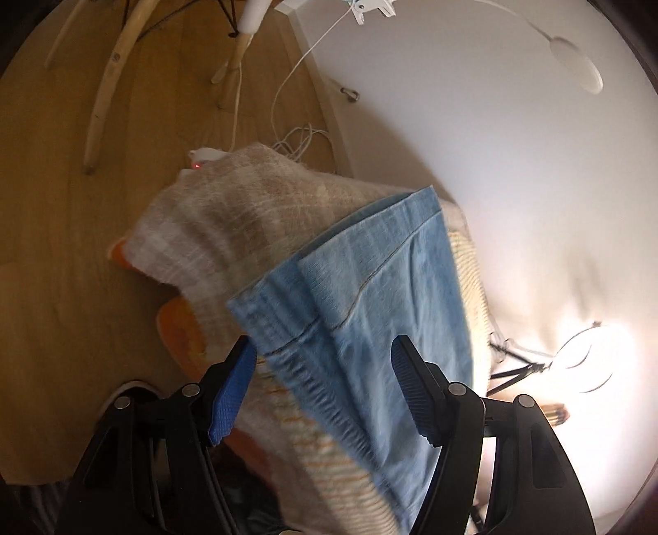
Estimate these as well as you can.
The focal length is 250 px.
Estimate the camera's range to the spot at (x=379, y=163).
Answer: Roughly 70.9 cm from the viewpoint.
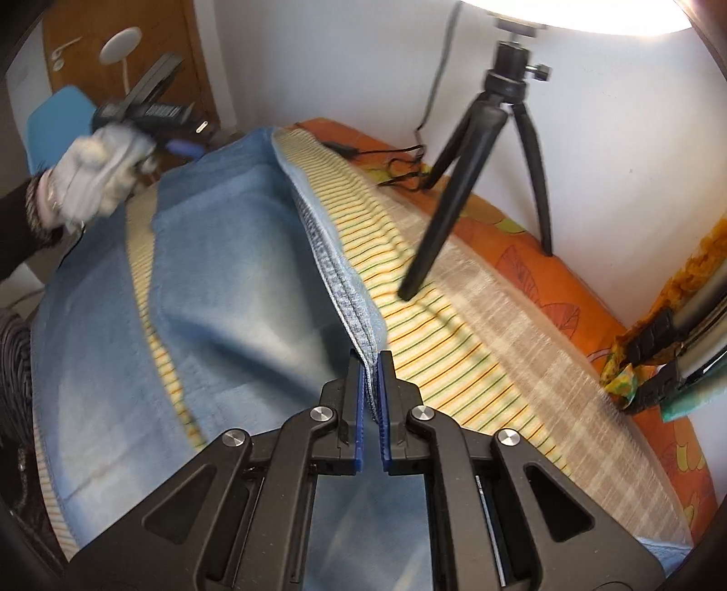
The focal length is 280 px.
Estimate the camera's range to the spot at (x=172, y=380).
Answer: Roughly 16.8 cm from the viewpoint.
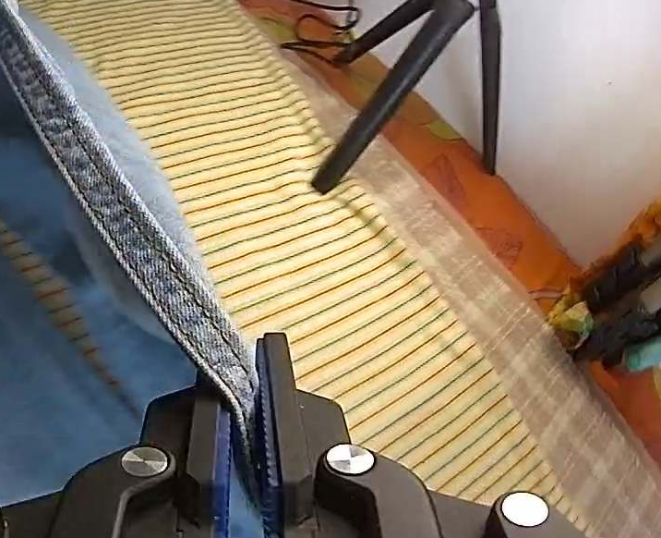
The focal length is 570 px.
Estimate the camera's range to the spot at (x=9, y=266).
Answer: Roughly 25.7 cm from the viewpoint.
